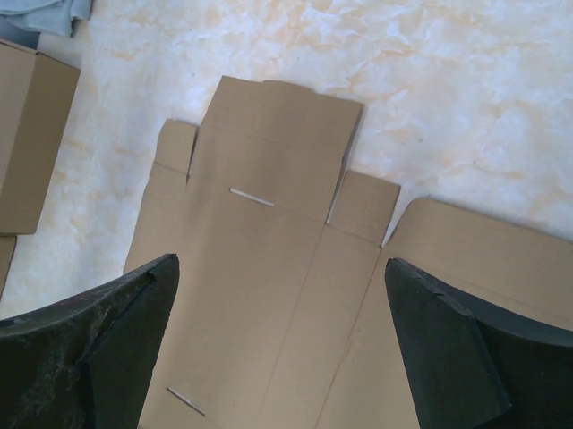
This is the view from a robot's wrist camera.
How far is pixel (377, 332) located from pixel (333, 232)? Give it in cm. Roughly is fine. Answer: The distance of pixel (377, 332) from pixel (333, 232) is about 10 cm.
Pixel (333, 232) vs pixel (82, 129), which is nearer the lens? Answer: In the comparison between pixel (333, 232) and pixel (82, 129), the closer to the camera is pixel (333, 232).
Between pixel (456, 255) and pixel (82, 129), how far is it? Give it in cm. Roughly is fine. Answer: The distance from pixel (82, 129) to pixel (456, 255) is 51 cm.
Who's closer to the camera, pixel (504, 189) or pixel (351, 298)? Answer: From the camera's viewpoint, the closer of pixel (504, 189) and pixel (351, 298) is pixel (504, 189).
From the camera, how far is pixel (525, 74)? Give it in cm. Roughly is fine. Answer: The camera sees pixel (525, 74) at a depth of 29 cm.
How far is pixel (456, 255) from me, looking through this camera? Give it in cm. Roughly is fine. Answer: From the viewpoint of this photo, pixel (456, 255) is 30 cm away.
